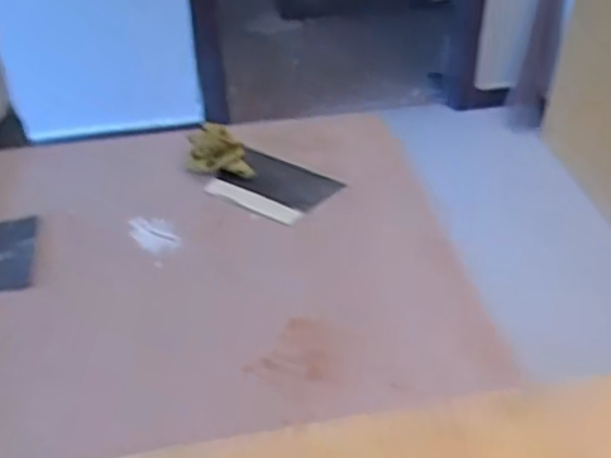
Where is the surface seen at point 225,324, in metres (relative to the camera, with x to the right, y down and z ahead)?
(-0.074, 0.089, 0.669)

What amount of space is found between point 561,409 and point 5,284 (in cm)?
53.2

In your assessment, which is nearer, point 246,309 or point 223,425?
point 223,425

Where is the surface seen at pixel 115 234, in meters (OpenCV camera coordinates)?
(-0.202, 0.006, 0.775)

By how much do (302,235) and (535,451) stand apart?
1.081ft

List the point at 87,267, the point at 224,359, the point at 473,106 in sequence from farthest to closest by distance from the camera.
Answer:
the point at 473,106 > the point at 87,267 > the point at 224,359

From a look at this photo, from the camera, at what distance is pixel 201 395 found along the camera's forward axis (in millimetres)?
622

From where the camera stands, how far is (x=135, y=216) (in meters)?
0.803

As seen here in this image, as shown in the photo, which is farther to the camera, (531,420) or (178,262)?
(178,262)

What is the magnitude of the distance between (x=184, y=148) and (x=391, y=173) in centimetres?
25.4

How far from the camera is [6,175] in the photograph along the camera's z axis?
2.838 ft

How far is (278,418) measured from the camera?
2.008 ft

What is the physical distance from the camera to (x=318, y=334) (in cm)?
67.4

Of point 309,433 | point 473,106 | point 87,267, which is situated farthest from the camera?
point 473,106

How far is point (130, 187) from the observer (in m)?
0.828

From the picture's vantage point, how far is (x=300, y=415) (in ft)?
2.005

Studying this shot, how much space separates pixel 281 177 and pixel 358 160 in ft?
0.311

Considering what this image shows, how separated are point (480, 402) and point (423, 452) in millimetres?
65

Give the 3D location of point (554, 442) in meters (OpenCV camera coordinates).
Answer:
(0.198, 0.169, 0.558)

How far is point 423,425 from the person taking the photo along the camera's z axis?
566 mm

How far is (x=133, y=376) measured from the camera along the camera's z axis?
0.635 metres

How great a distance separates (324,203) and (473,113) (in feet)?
6.557

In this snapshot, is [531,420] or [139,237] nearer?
[531,420]
